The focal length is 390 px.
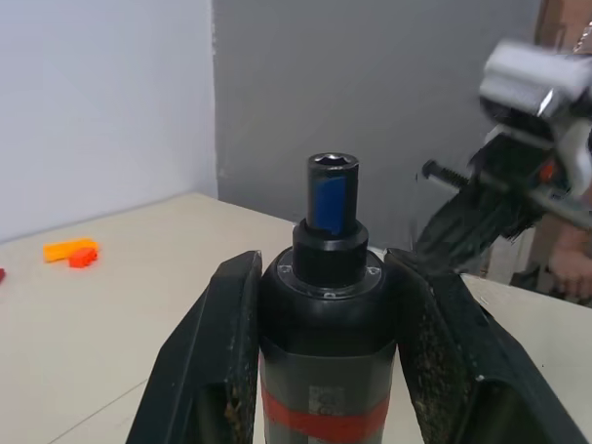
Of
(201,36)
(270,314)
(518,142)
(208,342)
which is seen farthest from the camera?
(201,36)

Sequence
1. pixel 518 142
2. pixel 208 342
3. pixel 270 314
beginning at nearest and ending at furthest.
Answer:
pixel 208 342
pixel 270 314
pixel 518 142

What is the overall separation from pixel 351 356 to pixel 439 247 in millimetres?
163

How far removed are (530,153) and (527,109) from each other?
0.118 feet

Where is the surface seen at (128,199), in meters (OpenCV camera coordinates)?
(-0.309, -0.041, 0.704)

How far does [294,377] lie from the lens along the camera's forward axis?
0.082 metres

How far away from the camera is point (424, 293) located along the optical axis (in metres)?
0.072

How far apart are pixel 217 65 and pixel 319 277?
788 millimetres

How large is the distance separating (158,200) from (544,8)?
2.222 feet

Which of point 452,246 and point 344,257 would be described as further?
point 452,246

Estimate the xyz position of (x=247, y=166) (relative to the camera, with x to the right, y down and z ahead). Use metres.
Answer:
(-0.101, -0.115, 0.800)

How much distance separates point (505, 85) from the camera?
7.00 inches

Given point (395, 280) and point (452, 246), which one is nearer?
point (395, 280)

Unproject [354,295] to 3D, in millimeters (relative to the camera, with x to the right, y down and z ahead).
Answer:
(12, 15, 80)

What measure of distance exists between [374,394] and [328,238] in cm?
3.8

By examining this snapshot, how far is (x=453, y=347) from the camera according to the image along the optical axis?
6.1 centimetres

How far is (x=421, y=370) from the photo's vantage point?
74 millimetres

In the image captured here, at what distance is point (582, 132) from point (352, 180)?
0.172 meters

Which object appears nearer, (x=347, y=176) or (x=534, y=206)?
(x=347, y=176)

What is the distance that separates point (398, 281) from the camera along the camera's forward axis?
0.283 ft

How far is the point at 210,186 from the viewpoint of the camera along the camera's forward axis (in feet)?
2.778

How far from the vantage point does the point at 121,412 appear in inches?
11.00

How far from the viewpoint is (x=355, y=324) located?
0.078 m
